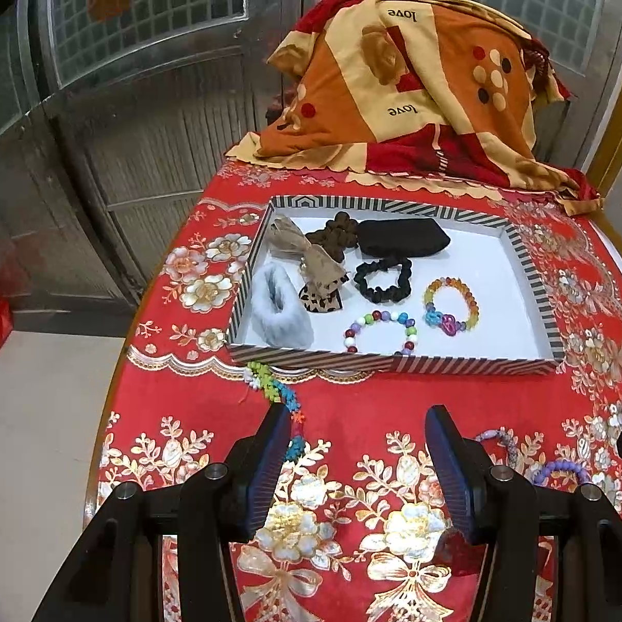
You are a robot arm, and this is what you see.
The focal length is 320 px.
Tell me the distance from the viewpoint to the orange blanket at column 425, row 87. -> About 18.1 in.
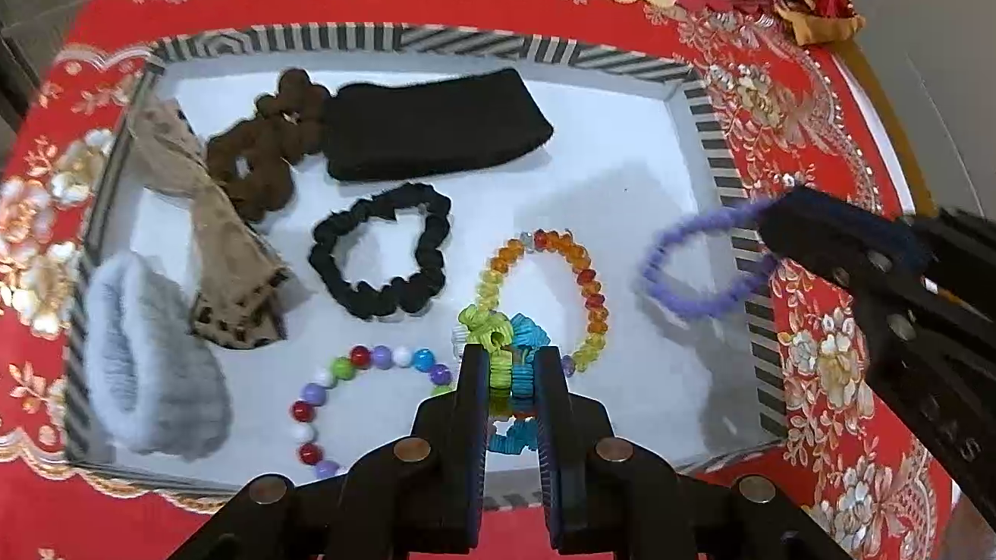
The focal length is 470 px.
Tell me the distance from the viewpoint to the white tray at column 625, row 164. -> About 10.4 in.
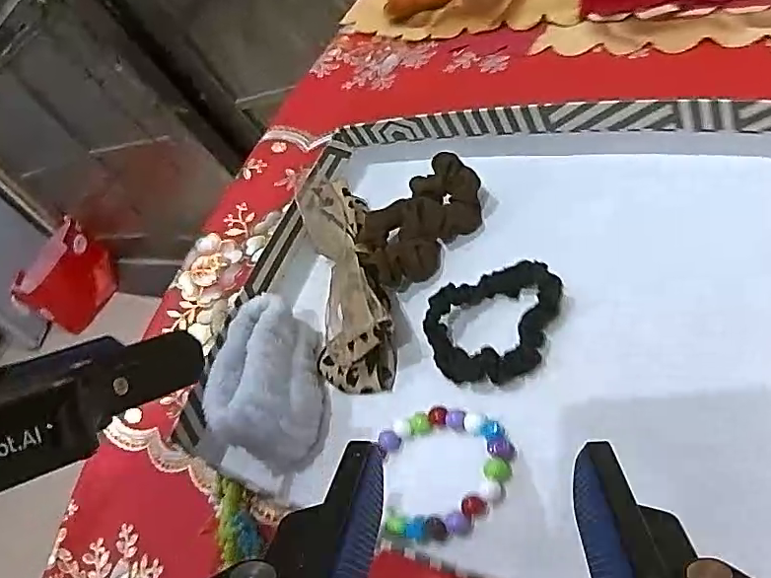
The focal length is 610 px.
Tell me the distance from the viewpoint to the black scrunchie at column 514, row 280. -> About 11.3 in.
